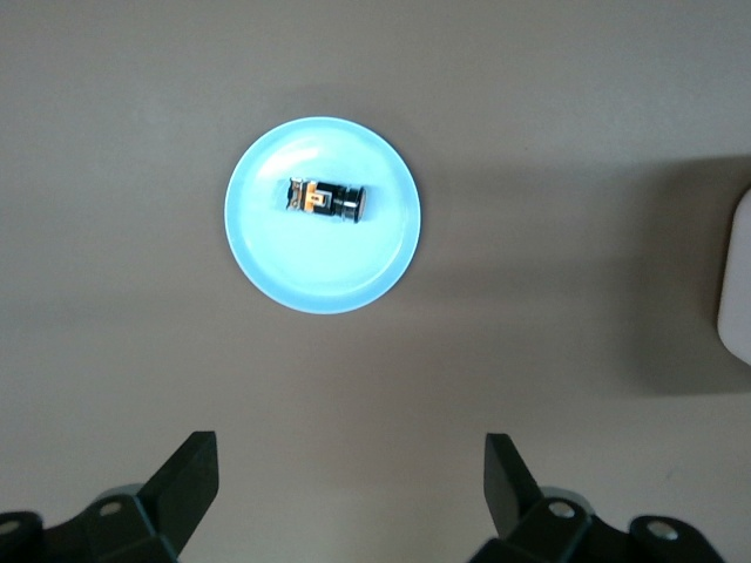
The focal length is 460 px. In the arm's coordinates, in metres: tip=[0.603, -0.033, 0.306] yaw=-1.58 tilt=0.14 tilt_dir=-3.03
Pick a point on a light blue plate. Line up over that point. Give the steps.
Light blue plate: at (313, 263)
Spot straight below the gripper: (363, 279)
Gap right in the image ~ -0.049 m
Gap up in the image ~ 0.018 m
Image right, in the arm's axes = (cos(yaw), sin(yaw)) = (cos(-1.58), sin(-1.58)) = (-0.009, -1.000)
Image up, in the arm's axes = (-sin(yaw), cos(yaw)) = (1.000, -0.009)
Move = gap right * image right + gap up * image up = -0.049 * (-0.009, -1.000) + 0.018 * (1.000, -0.009) = (0.018, 0.049) m
Target = tip + move = (0.603, -0.033) + (0.018, 0.049) = (0.621, 0.016) m
Length of the move = sqrt(0.018**2 + 0.049**2) = 0.052 m
Lined up to begin with (within 0.02 m)? 0.052 >= 0.02, so no
